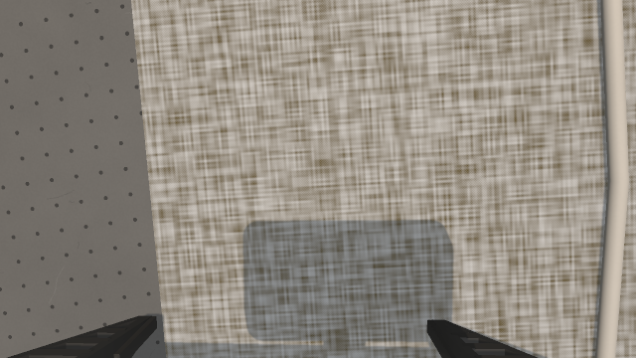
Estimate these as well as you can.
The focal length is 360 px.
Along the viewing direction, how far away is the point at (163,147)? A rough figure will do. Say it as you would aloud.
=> one hundred thirty-eight millimetres
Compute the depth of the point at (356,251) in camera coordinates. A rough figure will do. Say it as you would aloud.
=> one hundred thirty-eight millimetres
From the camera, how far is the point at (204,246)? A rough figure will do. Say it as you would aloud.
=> one hundred forty millimetres
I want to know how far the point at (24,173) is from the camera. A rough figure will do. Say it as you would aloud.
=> one hundred forty-two millimetres
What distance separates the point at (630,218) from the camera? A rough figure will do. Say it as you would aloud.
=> one hundred thirty-four millimetres
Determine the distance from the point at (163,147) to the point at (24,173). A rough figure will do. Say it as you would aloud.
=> fifty-seven millimetres
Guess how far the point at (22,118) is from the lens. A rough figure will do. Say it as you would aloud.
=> one hundred forty-one millimetres
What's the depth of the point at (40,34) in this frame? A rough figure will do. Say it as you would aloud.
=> one hundred thirty-eight millimetres
